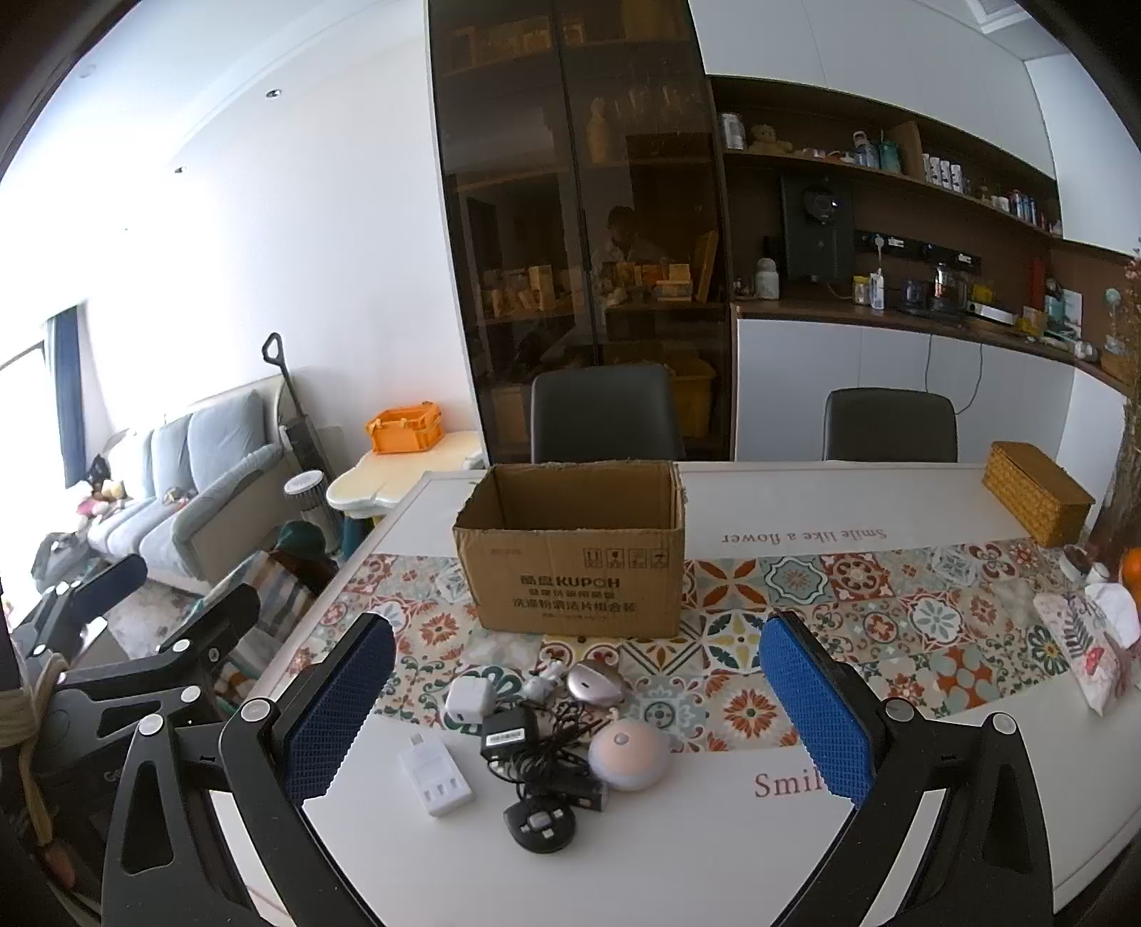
Query: Determine the physical width of the cardboard box at pixel (564, 548). Use centimetres.
Result: 22.8
Query: Let me know the depth of the cardboard box at pixel (564, 548). Use centimetres.
Result: 42.1
